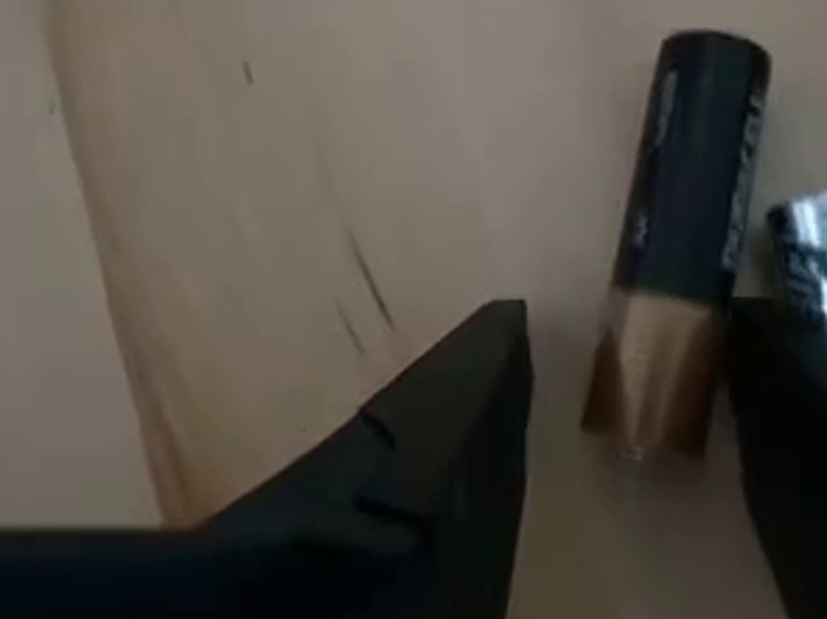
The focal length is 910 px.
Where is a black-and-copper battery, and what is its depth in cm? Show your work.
Position in the image: (679, 275)
Edges: (637, 459), (725, 33)
Size in the image = √((725 − 637)² + (459 − 33)²) = 435 px
Actual size ≈ 4.8 cm
Distance = focal length × actual size ÷ size in the image = 910 × 4.8 ÷ 435 = 10.0 cm
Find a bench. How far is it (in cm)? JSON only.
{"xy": [194, 4], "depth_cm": 11.9}
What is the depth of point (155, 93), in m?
0.117
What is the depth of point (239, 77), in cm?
11.7
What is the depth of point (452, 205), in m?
0.113
